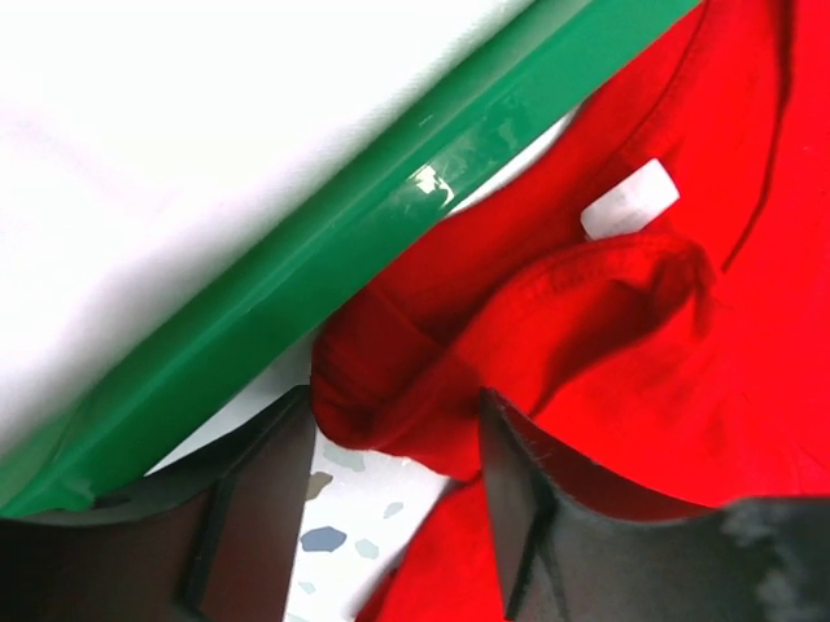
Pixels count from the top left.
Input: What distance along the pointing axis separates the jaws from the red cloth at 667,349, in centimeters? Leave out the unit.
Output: 0.8
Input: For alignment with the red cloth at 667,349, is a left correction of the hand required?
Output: no
